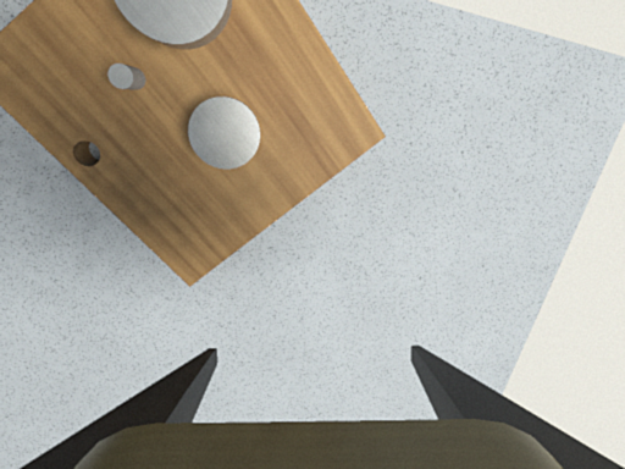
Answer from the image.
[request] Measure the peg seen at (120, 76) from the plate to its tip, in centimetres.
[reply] 2.1
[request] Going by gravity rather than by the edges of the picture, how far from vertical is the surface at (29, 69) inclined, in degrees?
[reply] 90
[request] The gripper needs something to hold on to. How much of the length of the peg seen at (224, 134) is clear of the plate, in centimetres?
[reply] 1.4
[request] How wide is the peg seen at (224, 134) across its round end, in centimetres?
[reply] 3.7
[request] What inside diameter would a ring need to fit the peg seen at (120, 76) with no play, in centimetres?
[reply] 1.1
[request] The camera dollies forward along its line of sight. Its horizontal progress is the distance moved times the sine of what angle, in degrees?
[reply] 21
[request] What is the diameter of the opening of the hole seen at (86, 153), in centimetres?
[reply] 1.4
